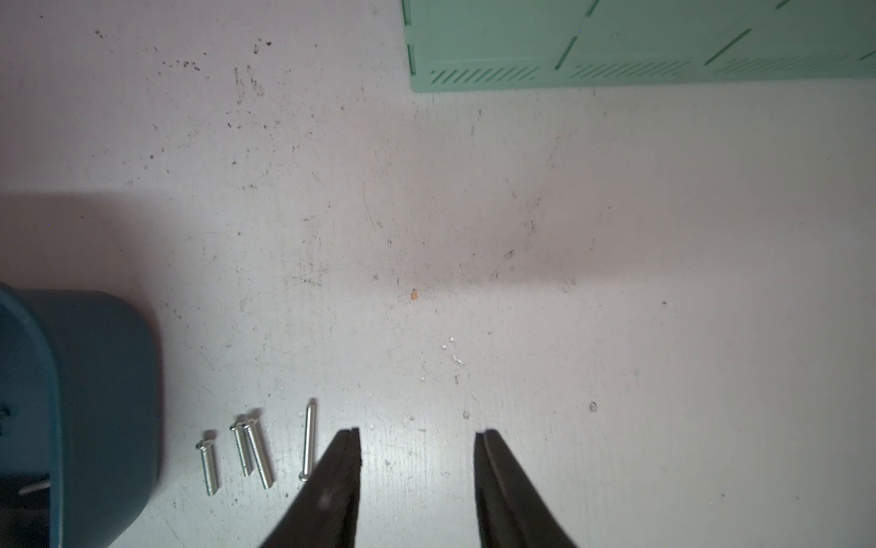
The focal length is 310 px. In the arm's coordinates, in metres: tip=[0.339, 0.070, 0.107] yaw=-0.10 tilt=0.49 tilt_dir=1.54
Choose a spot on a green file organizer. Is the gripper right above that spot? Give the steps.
Green file organizer: at (497, 47)
Spot straight below the gripper: (430, 363)
Offset right in the picture ≈ 0.032 m
Offset up in the picture ≈ 0.160 m
Picture right, in the arm's axes = (cos(yaw), sin(yaw)) = (cos(-0.10), sin(-0.10)) = (0.995, -0.100)
Picture up, in the arm's axes = (-sin(yaw), cos(yaw)) = (0.100, 0.995)
Move = offset right · picture right + offset up · picture up = 0.032 · (0.995, -0.100) + 0.160 · (0.100, 0.995) = (0.048, 0.156) m
Target = tip + move = (0.339, 0.070) + (0.048, 0.156) = (0.387, 0.226) m
Length of the move = √(0.048² + 0.156²) = 0.163 m
Lined up (within 0.02 m)? 0.163 ≥ 0.02, so no
